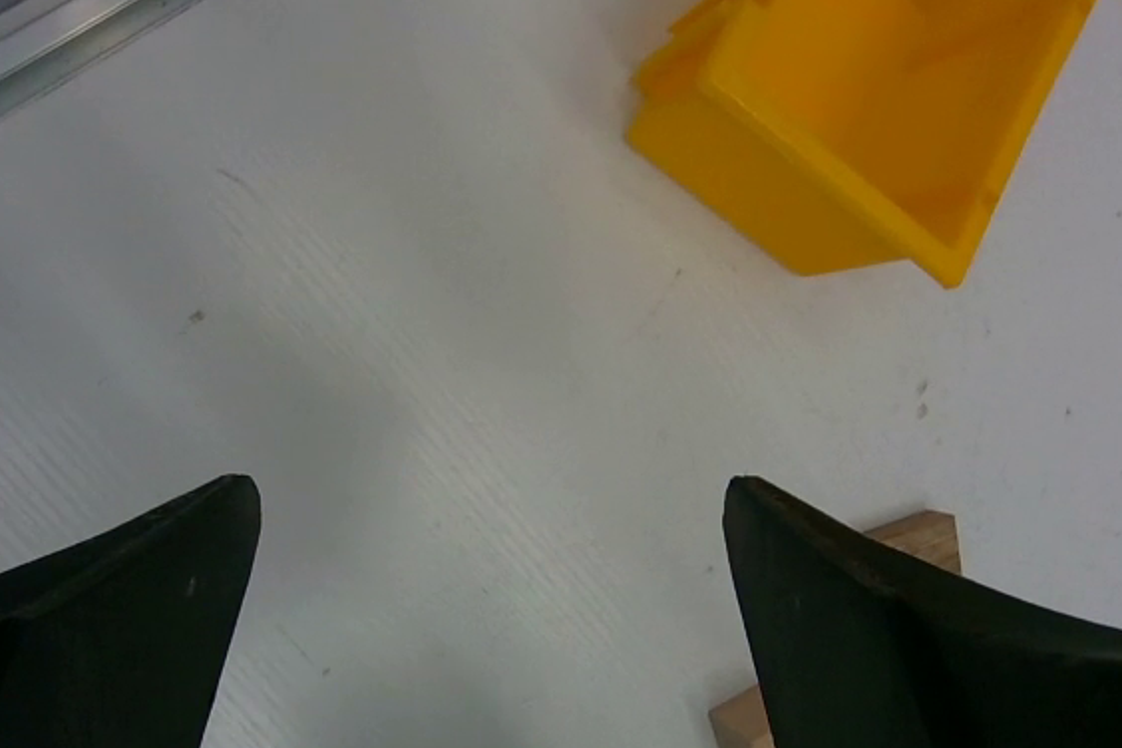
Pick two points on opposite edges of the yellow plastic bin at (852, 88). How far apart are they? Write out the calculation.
Physical span ~ 12.7 cm
Edges: (700, 2), (1020, 154)
Apparent span = sqrt((1020 - 700)**2 + (154 - 2)**2) = 354 px
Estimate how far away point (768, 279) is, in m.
0.330
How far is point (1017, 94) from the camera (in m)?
0.277
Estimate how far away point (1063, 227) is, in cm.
39.0
